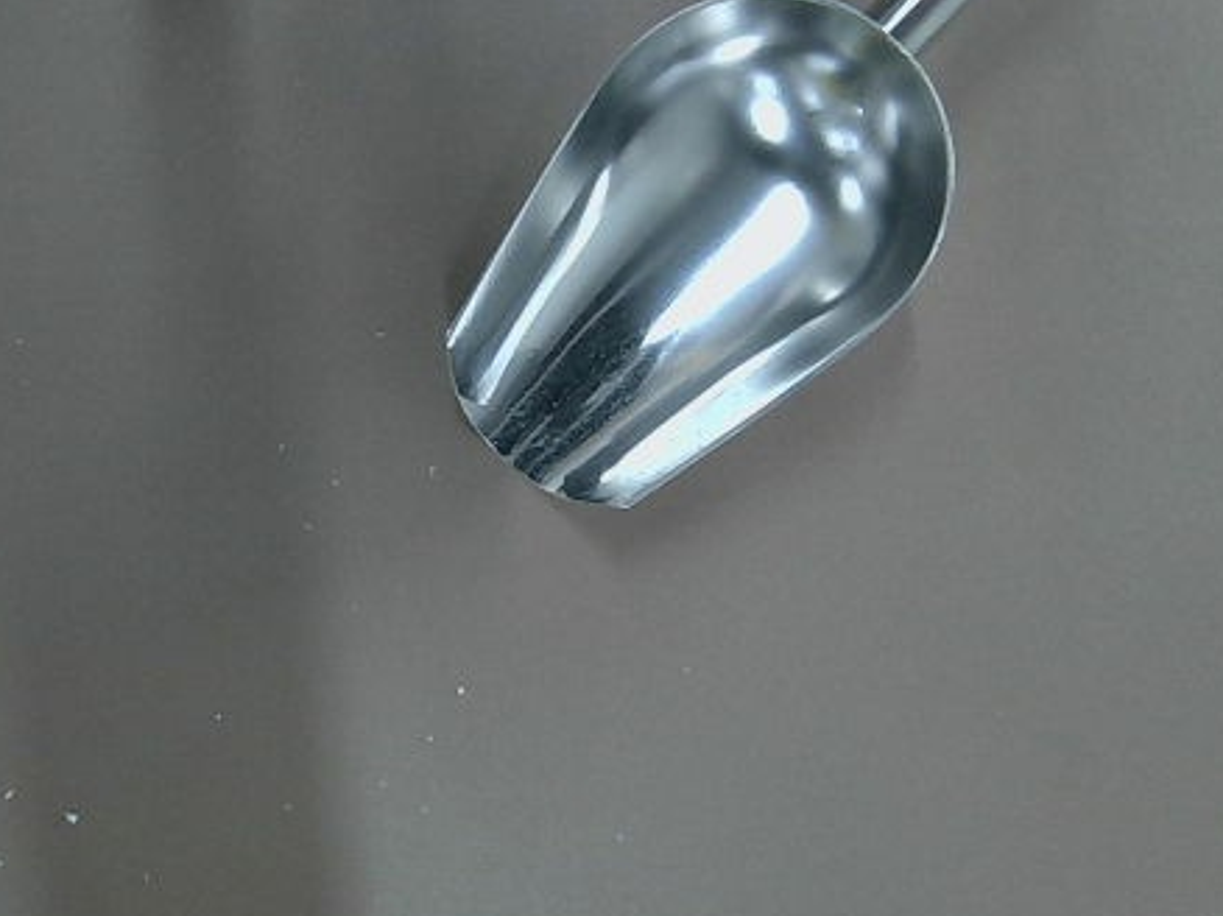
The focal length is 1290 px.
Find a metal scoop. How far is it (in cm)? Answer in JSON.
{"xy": [707, 244], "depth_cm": 35.0}
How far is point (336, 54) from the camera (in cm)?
37.7
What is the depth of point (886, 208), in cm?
34.0
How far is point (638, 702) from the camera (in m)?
0.37
